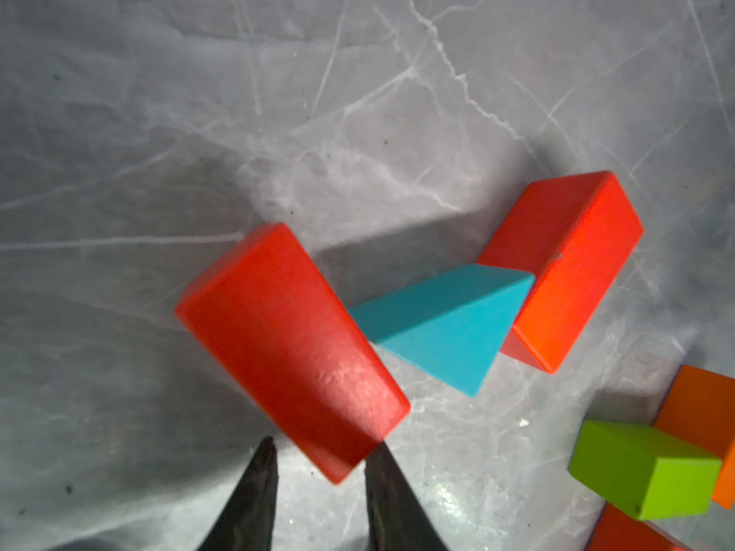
Prompt: Identify whichever of the point at [308, 276] and the point at [625, 463] lies farther from the camera.
Response: The point at [625, 463].

Prompt: Range to the point at [161, 255]?
Response: 80 mm.

Prompt: Which one is closer to the lens, the point at [296, 348] or the point at [566, 20], in this image?
Response: The point at [296, 348].

Prompt: Which is more close to camera, the point at [482, 176] or the point at [62, 293]?
Response: The point at [62, 293].

Prompt: How far apart, point to point, are the point at [566, 20] and the point at [482, 176]?
Response: 69 mm.

